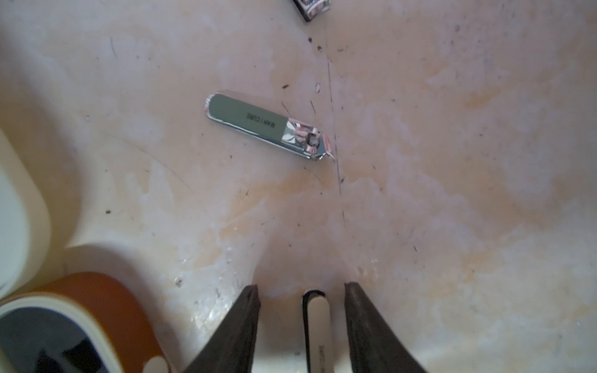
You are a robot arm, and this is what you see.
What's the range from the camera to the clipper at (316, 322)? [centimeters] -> 10.0 cm.
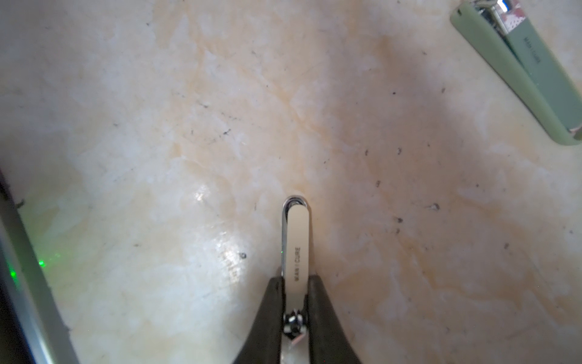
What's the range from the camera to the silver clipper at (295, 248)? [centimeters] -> 9.2 cm.
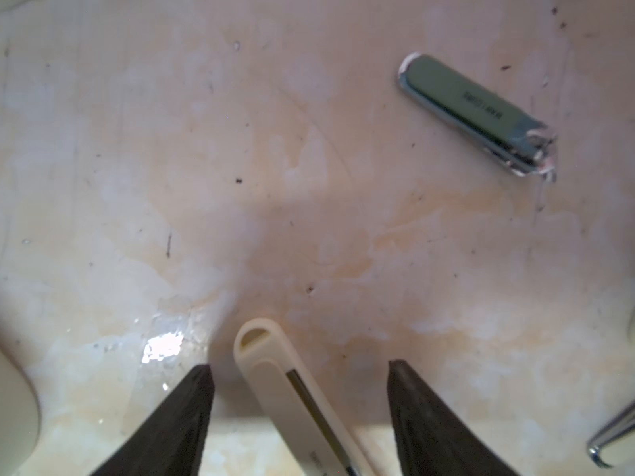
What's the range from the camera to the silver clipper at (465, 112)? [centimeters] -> 9.3 cm.
